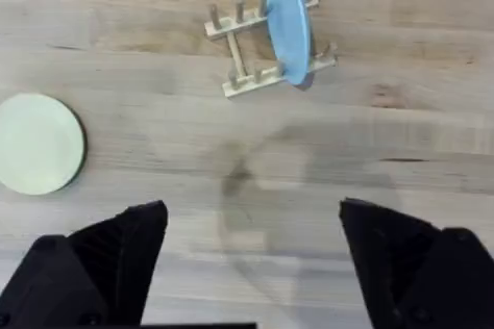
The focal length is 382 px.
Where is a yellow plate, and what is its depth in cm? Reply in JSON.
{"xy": [33, 144], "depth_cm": 44.0}
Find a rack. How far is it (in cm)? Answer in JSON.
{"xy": [267, 78], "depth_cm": 41.7}
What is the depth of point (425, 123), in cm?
43.4
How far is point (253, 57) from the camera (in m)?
0.43
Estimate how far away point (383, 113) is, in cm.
43.4
